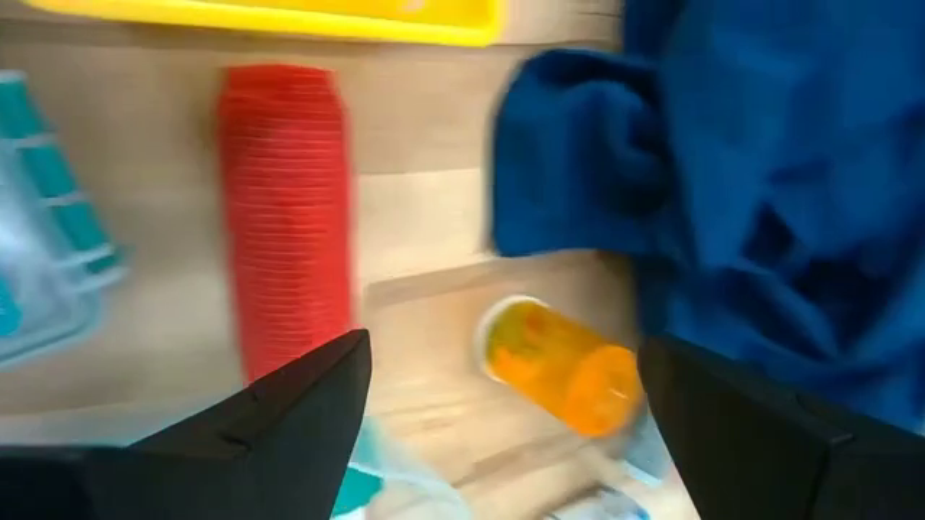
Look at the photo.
the garment at (711, 152) left-right relation to gripper - right
lateral correction for the orange bottle at (544, 354) - right
fingertips to the orange bottle at (544, 354) along approach axis - 76mm
axial distance tip to the garment at (711, 152) - 97mm
